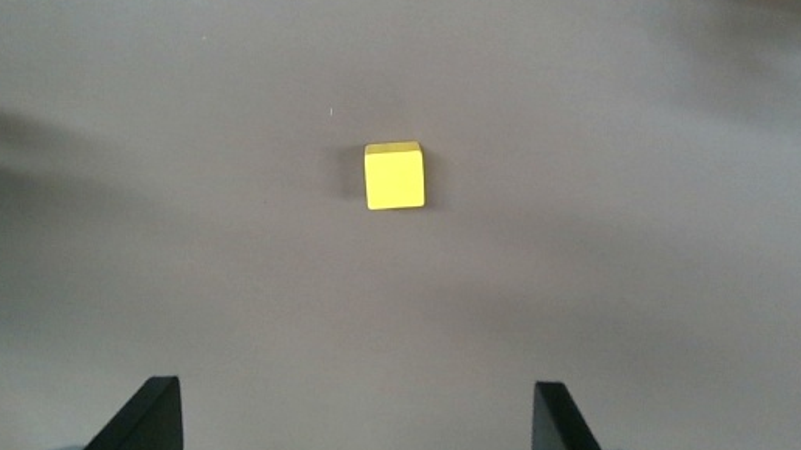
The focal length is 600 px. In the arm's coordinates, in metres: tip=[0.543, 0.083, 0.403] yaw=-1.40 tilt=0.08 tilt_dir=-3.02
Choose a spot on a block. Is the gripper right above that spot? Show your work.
Block: at (395, 176)
Going straight down, the gripper lands at: (387, 164)
Gap right in the image: about 0.006 m
Gap up in the image: about -0.010 m
Image right, in the arm's axes = (cos(yaw), sin(yaw)) = (cos(-1.40), sin(-1.40)) = (0.170, -0.985)
Image up, in the arm's axes = (-sin(yaw), cos(yaw)) = (0.985, 0.170)
Move = gap right * image right + gap up * image up = 0.006 * (0.170, -0.985) + (-0.010) * (0.985, 0.170) = (-0.009, -0.008) m
New position = tip + move = (0.543, 0.083) + (-0.009, -0.008) = (0.534, 0.075) m
Distance to move = sqrt((-0.009)^2 + (-0.008)^2) = 0.012 m
Lined up (within 0.02 m)? 0.012 < 0.02, so yes
